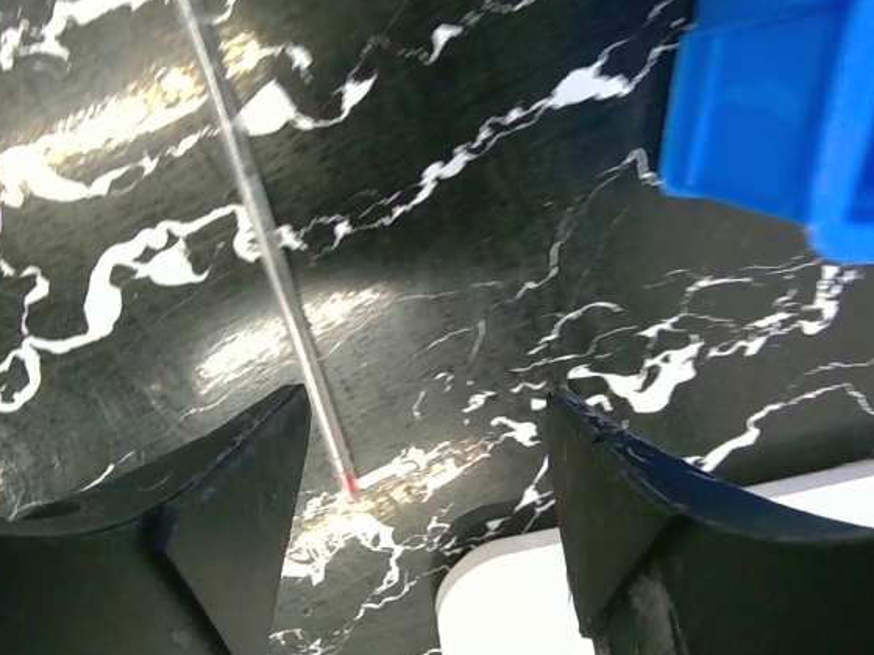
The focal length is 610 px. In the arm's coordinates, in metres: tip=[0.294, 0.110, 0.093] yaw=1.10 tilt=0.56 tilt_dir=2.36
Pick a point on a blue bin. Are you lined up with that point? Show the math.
Blue bin: pixel (798, 122)
Spot straight below the gripper: (383, 302)
Error right in the picture ≈ 0.099 m
Error up in the picture ≈ 0.066 m
Picture right, in the arm's axes = (cos(yaw), sin(yaw)) = (cos(1.10), sin(1.10)) = (0.454, 0.891)
Picture up, in the arm's axes = (-sin(yaw), cos(yaw)) = (-0.891, 0.454)
Move = error right × picture right + error up × picture up = 0.099 × (0.454, 0.891) + 0.066 × (-0.891, 0.454) = (-0.014, 0.118) m
Target = tip + move = (0.294, 0.110) + (-0.014, 0.118) = (0.280, 0.228) m
Distance to move = √((-0.014)² + 0.118²) = 0.119 m
Lined up (within 0.02 m)? 0.119 ≥ 0.02, so no
